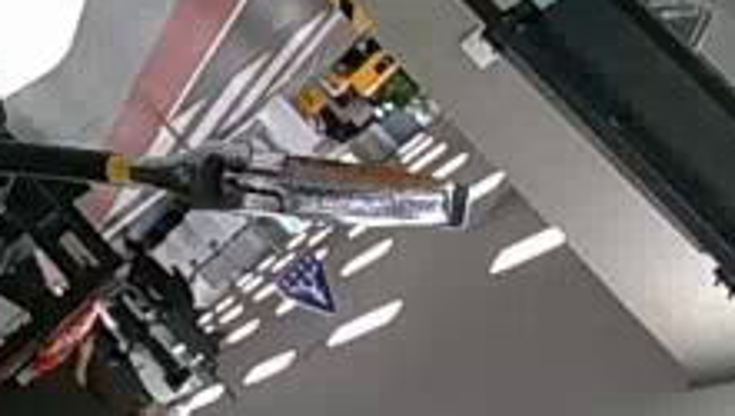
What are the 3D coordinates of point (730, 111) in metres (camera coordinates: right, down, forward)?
(0.795, -0.222, 1.769)

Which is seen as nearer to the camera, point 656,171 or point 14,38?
point 14,38

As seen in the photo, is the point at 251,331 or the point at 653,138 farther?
the point at 251,331

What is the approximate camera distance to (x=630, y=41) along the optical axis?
5.816 feet

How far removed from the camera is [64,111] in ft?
11.227

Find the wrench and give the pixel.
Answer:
(344,191)

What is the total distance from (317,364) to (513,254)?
231.9 cm

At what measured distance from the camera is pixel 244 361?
831.0 centimetres

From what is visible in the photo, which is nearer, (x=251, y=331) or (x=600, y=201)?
(x=600, y=201)

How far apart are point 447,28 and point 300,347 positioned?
5.301 m

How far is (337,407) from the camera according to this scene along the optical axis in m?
5.660

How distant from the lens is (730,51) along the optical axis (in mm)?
2685

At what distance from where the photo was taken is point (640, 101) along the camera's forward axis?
1.802 metres

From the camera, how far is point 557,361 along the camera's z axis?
13.365 feet

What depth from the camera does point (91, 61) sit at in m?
3.207

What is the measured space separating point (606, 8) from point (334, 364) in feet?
17.348

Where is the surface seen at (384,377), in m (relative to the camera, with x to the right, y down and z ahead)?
(0.092, 1.239, 5.528)

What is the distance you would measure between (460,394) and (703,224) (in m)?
2.934
